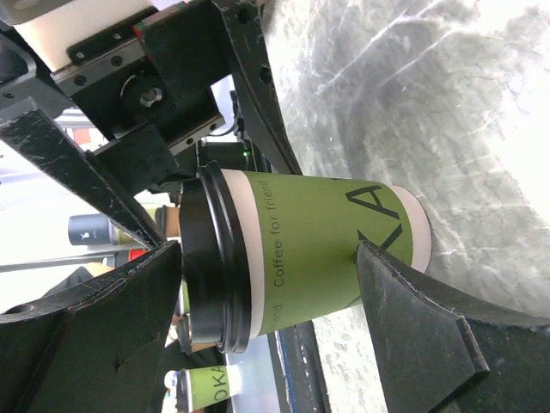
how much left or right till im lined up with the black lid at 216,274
left 19 mm
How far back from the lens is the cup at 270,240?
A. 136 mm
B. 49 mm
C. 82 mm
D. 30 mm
A. 136 mm
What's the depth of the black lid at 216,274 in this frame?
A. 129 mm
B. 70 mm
A. 129 mm
